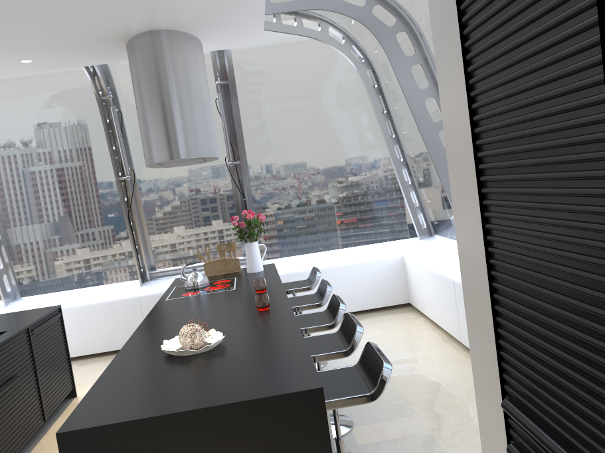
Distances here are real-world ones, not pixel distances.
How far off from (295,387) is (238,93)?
477cm

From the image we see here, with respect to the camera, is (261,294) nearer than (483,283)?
No

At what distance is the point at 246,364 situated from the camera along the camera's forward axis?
106 inches

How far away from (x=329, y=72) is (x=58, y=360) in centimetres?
402

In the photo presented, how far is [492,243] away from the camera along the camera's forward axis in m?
1.52

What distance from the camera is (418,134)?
6.15 metres

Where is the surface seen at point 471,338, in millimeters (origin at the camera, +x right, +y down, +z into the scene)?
(516, 342, 1791)

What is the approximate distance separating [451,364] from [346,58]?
10.9 ft

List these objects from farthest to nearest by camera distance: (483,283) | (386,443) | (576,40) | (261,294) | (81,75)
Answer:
(81,75) > (261,294) > (386,443) > (483,283) > (576,40)

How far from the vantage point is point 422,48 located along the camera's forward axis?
193 inches

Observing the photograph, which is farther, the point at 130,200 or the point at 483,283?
the point at 130,200

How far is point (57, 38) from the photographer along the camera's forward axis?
4237mm

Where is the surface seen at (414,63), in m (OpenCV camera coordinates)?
(0.93, -1.37, 4.94)

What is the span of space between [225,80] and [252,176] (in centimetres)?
113

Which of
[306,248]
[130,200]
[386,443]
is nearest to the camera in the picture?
[386,443]

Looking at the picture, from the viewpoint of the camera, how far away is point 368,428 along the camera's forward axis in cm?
382

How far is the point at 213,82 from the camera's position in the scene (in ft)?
21.1

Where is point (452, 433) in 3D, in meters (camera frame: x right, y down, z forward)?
(0.92, 1.26, 3.58)

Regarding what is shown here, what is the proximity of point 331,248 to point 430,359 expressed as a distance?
2.59 meters

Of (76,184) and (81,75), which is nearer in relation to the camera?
(81,75)

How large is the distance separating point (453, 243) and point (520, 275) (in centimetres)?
524

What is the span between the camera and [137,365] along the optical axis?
9.60ft

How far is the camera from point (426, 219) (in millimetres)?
7288
